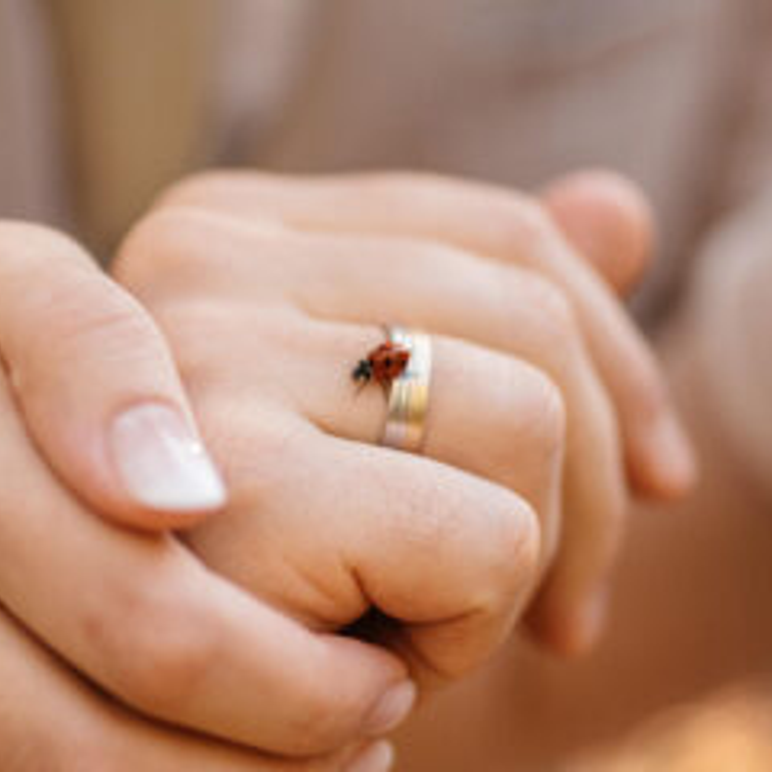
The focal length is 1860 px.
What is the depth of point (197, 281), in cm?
31.4
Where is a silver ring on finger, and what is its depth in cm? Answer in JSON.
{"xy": [403, 387], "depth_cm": 28.9}
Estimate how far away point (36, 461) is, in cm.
26.9
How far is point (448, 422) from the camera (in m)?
0.292
